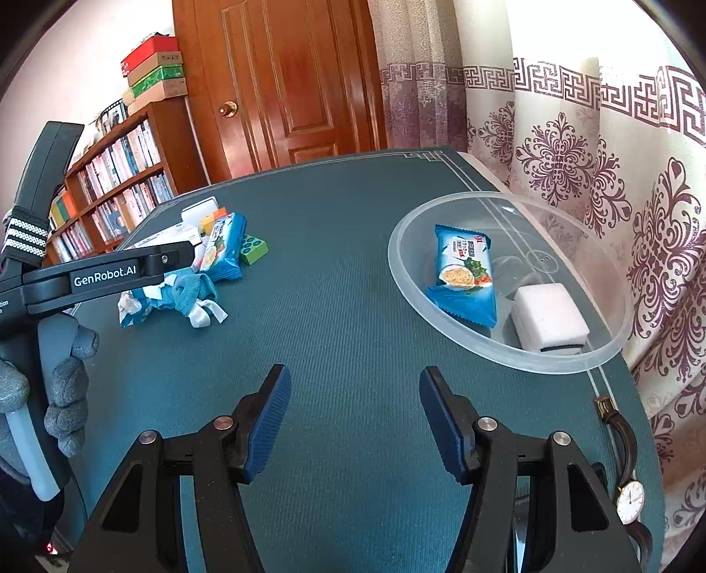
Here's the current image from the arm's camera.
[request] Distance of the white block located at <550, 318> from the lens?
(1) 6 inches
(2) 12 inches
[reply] (1)
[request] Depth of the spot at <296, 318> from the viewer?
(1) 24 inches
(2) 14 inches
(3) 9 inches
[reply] (3)
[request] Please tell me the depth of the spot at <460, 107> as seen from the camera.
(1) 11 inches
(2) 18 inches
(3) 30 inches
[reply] (2)
